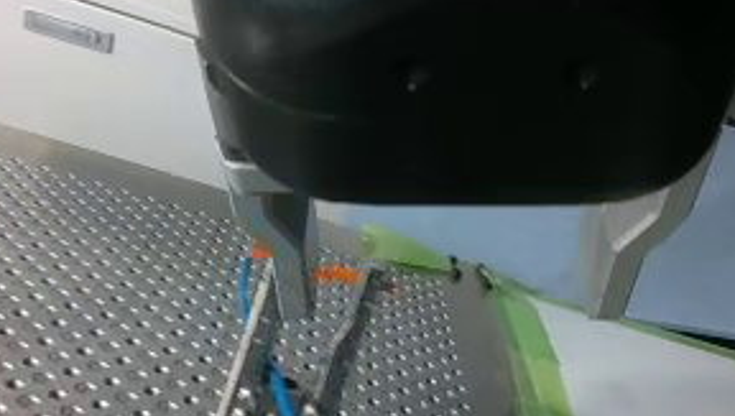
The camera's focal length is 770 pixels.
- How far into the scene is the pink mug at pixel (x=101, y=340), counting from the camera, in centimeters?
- There isn't a pink mug in this view.
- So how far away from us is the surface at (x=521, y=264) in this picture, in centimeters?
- 75.5 centimetres
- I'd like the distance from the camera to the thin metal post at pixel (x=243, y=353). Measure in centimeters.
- 21.2 centimetres
